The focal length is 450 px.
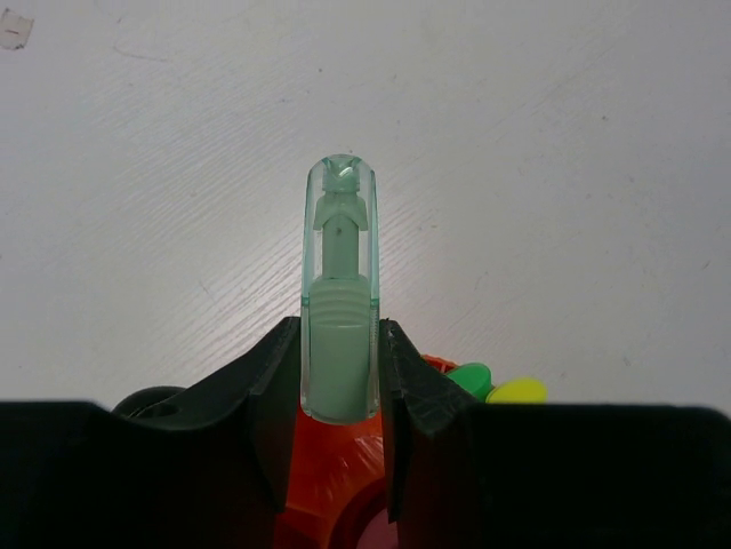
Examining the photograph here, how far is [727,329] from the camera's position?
32.1 cm

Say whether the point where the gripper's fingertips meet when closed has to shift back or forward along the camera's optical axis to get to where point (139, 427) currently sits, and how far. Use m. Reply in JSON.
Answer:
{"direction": "back", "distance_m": 0.108}

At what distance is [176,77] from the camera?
311mm

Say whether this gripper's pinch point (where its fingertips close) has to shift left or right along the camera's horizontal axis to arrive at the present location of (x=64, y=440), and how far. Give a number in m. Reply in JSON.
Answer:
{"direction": "left", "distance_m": 0.017}

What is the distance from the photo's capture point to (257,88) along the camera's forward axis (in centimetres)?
31.7

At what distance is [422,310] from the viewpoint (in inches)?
11.66

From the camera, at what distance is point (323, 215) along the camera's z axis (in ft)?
0.439

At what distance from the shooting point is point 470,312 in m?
0.300

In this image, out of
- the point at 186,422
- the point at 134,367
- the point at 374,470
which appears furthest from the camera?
the point at 134,367

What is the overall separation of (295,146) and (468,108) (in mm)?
134

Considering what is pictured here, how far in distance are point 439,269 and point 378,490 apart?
0.173 metres

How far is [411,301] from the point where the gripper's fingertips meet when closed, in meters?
0.153

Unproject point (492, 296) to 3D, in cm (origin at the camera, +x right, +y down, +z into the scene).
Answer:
(9.2, 1.2, 30.4)

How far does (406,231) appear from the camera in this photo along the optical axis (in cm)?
30.7

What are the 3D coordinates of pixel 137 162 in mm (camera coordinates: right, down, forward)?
(-145, -76, 294)

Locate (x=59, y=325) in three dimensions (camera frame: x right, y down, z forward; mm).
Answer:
(-178, 28, 267)

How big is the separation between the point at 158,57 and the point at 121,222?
0.404 ft

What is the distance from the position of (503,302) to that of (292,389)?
22.1cm

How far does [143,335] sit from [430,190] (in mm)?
210

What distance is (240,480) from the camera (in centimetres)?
6.8

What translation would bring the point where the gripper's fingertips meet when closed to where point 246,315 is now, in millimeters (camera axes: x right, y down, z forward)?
(-64, 6, 132)

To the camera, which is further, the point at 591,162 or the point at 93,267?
the point at 591,162

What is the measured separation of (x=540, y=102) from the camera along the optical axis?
0.344 m

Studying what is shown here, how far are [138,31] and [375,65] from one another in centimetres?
17.0

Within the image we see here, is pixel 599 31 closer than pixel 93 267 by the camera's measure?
No

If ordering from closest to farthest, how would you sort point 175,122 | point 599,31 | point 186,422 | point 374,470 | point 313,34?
point 186,422
point 374,470
point 175,122
point 313,34
point 599,31

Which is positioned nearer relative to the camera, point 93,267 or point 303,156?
point 93,267
